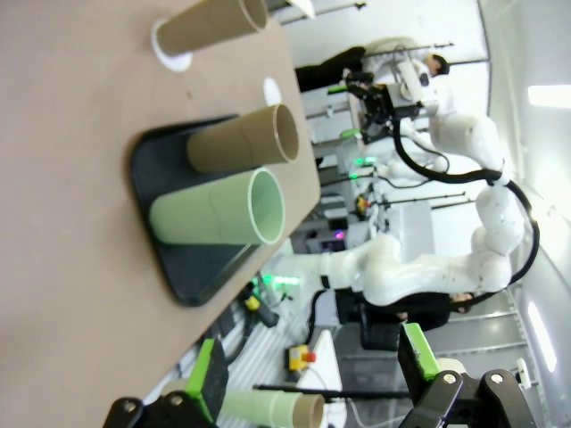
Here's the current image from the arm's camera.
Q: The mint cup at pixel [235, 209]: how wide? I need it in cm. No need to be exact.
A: 7 cm
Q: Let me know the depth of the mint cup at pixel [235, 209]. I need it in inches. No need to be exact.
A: Roughly 13 in from the viewpoint.
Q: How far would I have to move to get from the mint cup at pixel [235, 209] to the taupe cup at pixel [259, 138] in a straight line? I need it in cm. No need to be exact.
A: I get 13 cm.
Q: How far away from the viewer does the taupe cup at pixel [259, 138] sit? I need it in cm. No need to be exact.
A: It's 41 cm away.
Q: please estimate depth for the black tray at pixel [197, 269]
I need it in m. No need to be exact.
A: Close to 0.48 m.
